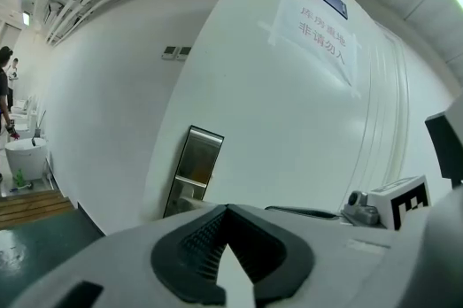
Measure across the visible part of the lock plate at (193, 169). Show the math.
Physical size ≈ 6.7 cm
Edge pixels: (176, 170), (209, 181)
Size in the image = √((209 − 176)² + (181 − 170)²) = 35 px
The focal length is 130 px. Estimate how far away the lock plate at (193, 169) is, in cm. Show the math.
Distance from the camera = focal length × physical size ÷ size in the image = 130 × 6.7 ÷ 35 = 24.9 cm
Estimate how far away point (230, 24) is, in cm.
23.8
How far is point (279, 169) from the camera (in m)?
0.282
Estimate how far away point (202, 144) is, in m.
0.247
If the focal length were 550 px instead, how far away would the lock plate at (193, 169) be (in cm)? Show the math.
Distance from the camera = focal length × physical size ÷ size in the image = 550 × 6.7 ÷ 35 = 105.3 cm
